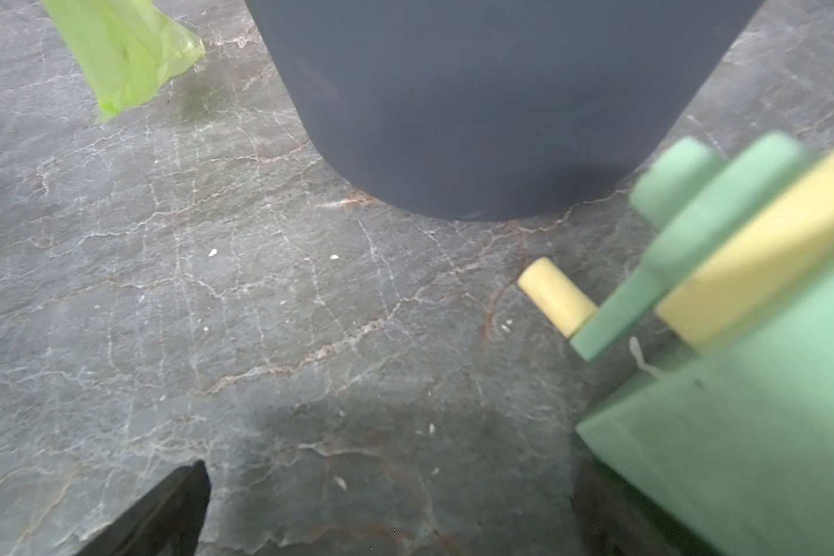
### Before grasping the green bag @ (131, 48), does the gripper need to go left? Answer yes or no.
yes

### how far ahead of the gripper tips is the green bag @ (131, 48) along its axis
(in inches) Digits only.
2.8

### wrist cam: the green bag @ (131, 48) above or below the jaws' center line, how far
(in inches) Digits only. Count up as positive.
3.5

